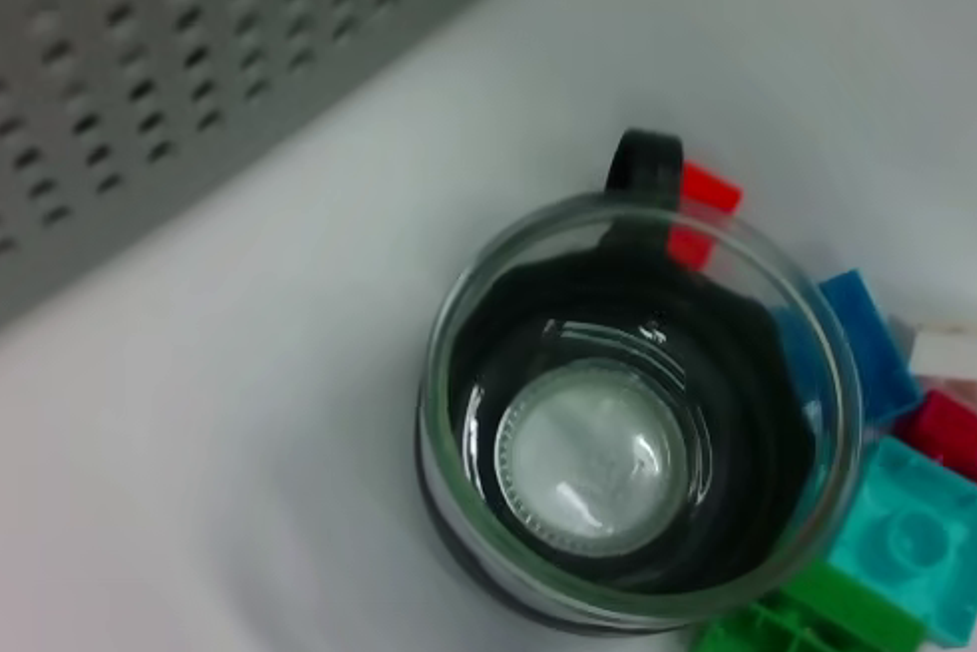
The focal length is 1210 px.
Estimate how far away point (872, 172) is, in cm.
27.6
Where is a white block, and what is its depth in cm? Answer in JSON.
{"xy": [944, 349], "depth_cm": 25.2}
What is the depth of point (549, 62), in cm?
26.9
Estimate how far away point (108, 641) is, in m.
0.219
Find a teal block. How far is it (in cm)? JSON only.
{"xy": [922, 539], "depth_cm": 24.5}
